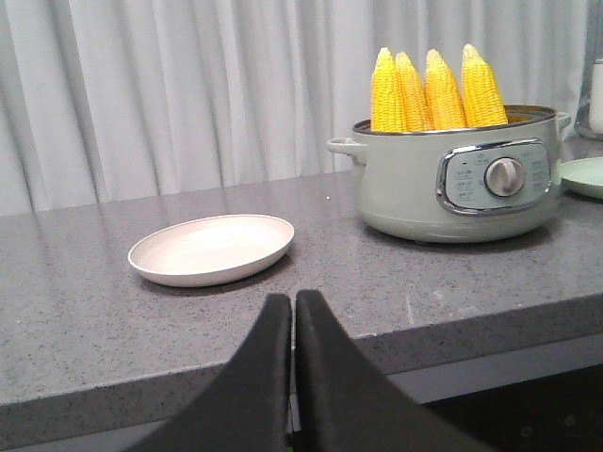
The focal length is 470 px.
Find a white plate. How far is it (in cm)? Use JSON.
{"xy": [214, 250], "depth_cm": 59.0}
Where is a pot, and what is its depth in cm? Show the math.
Pixel: (478, 184)
Opposite edges: (449, 130), (460, 242)
Size in the image = sqrt((460 - 449)^2 + (242 - 130)^2) = 113 px
Physical size ≈ 12.0 cm
Depth = focal length * physical size / size in the image = 470 * 12.0 / 113 = 49.9 cm
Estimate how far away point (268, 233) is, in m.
0.60
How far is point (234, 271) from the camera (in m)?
0.48
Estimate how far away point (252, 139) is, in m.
0.96
